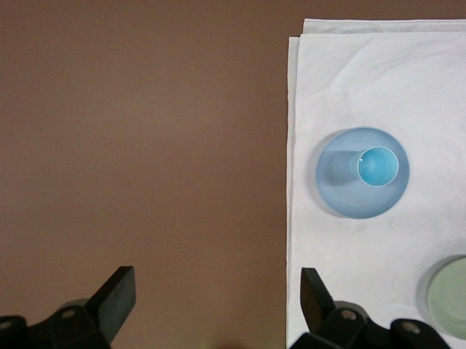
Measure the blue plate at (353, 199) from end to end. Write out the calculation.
Real size ≈ 19.5 cm
Edges: (316, 173), (408, 173)
Apparent size = 408 - 316 = 92 px
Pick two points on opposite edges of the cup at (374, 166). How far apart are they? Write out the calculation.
Real size ≈ 8.2 cm
Edges: (374, 147), (374, 186)
Apparent size = 186 - 147 = 39 px
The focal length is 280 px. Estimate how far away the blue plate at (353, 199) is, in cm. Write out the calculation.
Distance = focal length * real size / apparent size = 280 * 19.5 / 92 = 59.3 cm
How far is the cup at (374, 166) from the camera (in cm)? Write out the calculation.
Distance = focal length * real size / apparent size = 280 * 8.2 / 39 = 58.9 cm
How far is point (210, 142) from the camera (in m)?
0.632
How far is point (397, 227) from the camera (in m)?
0.612
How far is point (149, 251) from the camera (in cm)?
66.5
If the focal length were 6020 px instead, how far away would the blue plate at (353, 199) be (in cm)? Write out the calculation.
Distance = focal length * real size / apparent size = 6020 * 19.5 / 92 = 1276.0 cm
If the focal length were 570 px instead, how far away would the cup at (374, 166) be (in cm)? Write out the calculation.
Distance = focal length * real size / apparent size = 570 * 8.2 / 39 = 119.8 cm
